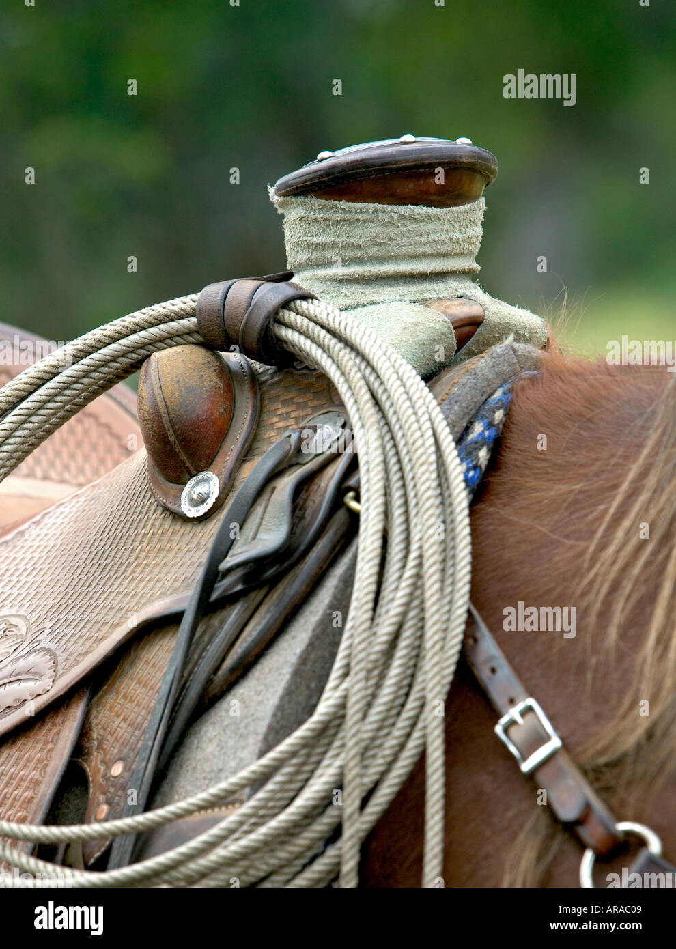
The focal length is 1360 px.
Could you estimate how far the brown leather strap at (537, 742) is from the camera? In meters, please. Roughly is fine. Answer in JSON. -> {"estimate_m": 0.66}
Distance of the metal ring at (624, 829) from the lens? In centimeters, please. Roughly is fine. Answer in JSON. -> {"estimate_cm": 64}
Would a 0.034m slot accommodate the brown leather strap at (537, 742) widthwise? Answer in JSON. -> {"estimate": true}
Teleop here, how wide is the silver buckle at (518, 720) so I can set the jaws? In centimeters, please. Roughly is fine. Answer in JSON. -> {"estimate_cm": 3}
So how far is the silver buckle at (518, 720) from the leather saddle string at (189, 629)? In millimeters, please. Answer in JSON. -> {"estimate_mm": 186}
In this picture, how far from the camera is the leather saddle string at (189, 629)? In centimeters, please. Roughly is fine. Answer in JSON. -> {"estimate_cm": 74}
